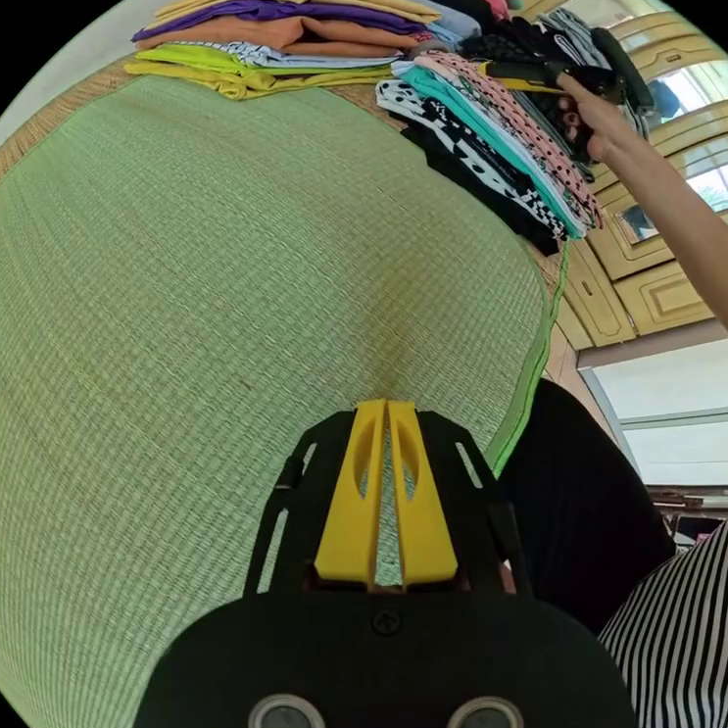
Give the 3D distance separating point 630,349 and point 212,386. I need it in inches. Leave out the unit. 62.4
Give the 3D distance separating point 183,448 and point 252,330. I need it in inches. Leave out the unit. 3.3
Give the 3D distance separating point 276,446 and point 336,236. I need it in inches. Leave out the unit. 6.6
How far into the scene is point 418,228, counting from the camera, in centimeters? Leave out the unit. 25.4
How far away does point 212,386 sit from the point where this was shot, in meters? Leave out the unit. 0.153
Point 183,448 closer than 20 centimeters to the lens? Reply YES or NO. YES
